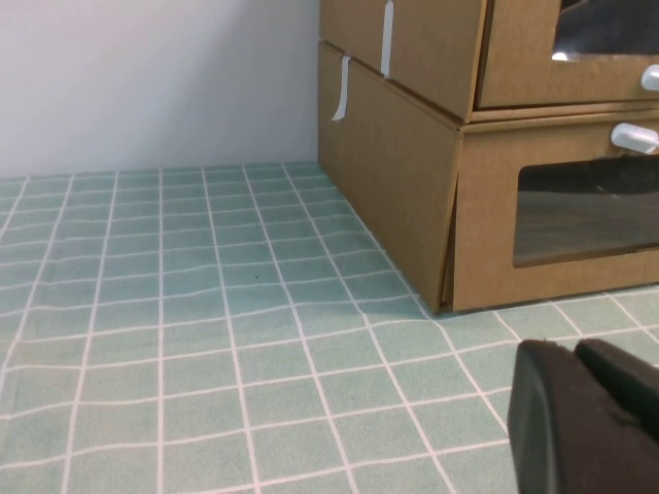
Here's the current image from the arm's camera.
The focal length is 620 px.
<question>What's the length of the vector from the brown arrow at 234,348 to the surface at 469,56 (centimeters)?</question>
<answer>The camera can't see the brown arrow from here.</answer>
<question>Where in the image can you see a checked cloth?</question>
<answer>206,340</answer>
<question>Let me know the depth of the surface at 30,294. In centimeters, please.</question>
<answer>45.7 centimetres from the camera.</answer>
